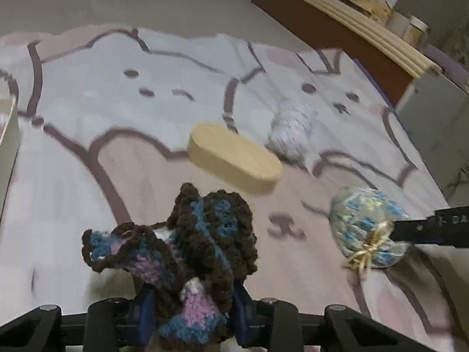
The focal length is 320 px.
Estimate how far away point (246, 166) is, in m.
0.263
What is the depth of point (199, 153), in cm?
27.0
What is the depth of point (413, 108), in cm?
41.3
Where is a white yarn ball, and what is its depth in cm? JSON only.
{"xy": [290, 130], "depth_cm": 29.7}
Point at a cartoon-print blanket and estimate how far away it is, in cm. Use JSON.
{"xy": [152, 83], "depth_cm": 34.4}
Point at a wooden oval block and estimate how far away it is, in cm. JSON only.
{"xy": [232, 160], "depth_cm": 26.4}
